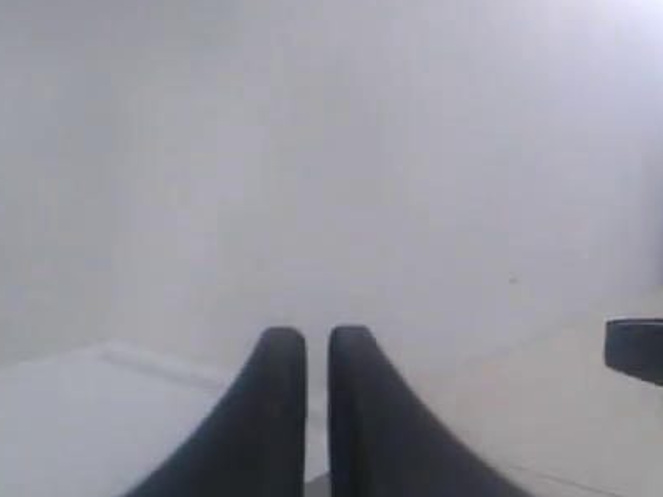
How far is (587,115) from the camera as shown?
1.168 metres

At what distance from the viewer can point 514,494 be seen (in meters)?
0.071

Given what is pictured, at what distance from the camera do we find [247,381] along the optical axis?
0.311ft

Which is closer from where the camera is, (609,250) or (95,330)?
(95,330)

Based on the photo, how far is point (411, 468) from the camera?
3.03 inches

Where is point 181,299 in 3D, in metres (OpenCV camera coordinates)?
(-0.124, 0.042, 0.678)

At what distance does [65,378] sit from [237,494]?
520 millimetres

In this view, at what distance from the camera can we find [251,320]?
2.430 ft

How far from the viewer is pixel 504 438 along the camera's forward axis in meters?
0.887

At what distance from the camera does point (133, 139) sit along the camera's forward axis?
619 millimetres

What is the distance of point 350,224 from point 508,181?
300 mm

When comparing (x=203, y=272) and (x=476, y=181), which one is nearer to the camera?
(x=203, y=272)

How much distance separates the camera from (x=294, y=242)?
2.517 feet

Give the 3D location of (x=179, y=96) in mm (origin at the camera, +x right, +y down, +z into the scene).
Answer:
(-122, -121, 645)

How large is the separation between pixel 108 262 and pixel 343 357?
0.542 metres

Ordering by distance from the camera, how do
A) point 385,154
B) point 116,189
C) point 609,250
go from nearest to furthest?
1. point 116,189
2. point 385,154
3. point 609,250

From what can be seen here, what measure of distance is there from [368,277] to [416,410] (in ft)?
2.519

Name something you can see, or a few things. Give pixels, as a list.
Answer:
- pale table (590,413)
